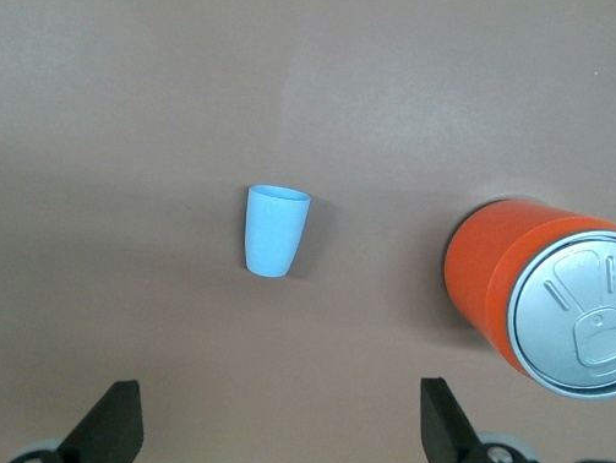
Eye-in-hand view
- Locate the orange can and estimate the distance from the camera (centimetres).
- (x=561, y=300), 44.4 cm
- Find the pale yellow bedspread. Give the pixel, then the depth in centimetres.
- I can't find the pale yellow bedspread in this picture.
